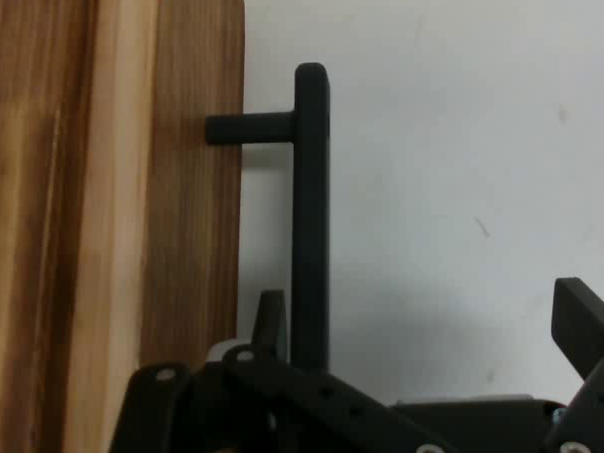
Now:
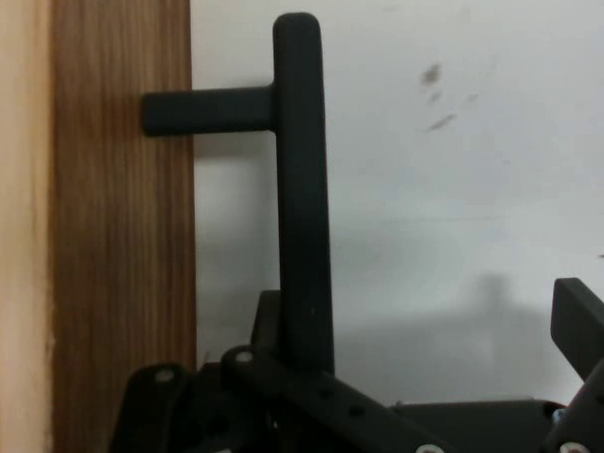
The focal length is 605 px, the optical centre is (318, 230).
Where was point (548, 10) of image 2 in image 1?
out of view
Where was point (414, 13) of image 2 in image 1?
out of view
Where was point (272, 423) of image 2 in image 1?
moved
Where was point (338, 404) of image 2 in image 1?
on the gripper
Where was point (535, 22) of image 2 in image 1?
out of view
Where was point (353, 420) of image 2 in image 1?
on the gripper
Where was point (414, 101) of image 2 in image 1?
out of view
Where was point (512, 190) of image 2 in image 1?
out of view
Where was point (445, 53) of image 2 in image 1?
out of view
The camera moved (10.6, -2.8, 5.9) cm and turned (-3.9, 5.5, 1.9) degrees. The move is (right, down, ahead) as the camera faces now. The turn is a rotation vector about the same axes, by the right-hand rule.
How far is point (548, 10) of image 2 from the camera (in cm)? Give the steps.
In image 1: out of view, so can't triangulate
Depth ≈ 23.7 cm
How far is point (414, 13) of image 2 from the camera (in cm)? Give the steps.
In image 1: out of view, so can't triangulate
Depth ≈ 24.2 cm
